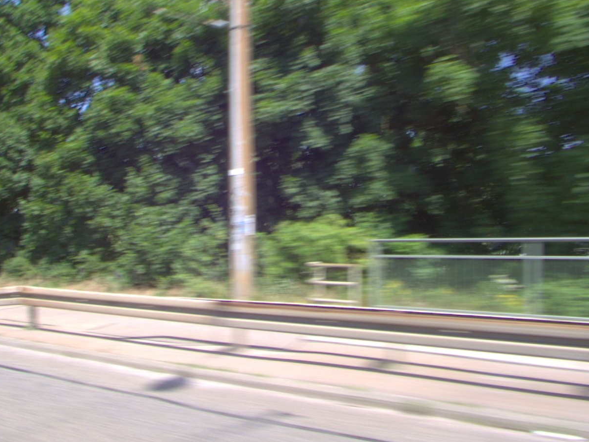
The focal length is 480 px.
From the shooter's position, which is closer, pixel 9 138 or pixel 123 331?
pixel 123 331

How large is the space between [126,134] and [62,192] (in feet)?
8.09

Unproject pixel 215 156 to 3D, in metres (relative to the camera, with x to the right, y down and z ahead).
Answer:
(-2.12, -1.64, 12.68)

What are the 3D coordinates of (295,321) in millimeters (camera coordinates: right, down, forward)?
(-2, 1125, 5627)

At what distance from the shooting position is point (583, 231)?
10553 mm

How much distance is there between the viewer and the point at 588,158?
9.33m

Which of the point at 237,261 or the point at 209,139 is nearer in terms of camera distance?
the point at 237,261

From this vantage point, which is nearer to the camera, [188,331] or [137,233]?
[188,331]

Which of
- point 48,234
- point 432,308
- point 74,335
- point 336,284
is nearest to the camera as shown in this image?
point 74,335

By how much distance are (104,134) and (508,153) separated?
32.0 ft

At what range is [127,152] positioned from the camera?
13.0m

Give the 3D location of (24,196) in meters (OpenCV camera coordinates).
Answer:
(-8.81, -0.78, 14.77)

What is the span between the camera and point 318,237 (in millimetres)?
10879

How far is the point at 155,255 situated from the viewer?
1160 cm

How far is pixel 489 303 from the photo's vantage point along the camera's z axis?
980 cm

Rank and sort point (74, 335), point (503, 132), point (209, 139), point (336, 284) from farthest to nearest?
point (209, 139)
point (336, 284)
point (503, 132)
point (74, 335)

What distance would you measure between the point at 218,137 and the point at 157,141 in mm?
1662

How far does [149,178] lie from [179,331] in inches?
243

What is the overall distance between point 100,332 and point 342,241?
5.69 metres

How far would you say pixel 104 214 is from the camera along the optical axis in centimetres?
1280

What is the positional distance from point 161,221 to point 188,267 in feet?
4.79

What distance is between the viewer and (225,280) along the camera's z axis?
1127 centimetres

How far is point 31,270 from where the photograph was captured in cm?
1387
